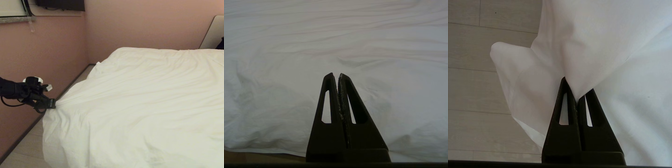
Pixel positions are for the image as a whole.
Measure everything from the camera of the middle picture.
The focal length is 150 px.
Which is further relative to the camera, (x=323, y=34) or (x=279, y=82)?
(x=323, y=34)

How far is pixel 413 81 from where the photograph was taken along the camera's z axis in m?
0.329

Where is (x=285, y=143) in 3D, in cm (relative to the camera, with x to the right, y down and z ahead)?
(-11.4, 13.5, 33.1)

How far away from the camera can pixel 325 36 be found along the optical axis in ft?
1.472

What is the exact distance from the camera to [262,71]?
352 millimetres

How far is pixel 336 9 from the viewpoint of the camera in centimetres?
62.4

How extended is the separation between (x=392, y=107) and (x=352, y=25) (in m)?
0.331

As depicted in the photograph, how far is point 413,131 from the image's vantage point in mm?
289

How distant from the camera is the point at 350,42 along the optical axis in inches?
16.51

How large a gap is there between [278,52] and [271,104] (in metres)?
0.146

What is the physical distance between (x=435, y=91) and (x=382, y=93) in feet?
0.349

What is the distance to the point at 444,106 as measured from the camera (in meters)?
0.303

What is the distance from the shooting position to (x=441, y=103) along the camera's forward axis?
1.002ft

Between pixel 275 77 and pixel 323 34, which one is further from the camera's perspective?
pixel 323 34

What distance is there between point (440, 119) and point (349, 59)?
22.1cm

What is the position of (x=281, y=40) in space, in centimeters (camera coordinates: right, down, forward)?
(-16.0, -12.8, 42.7)
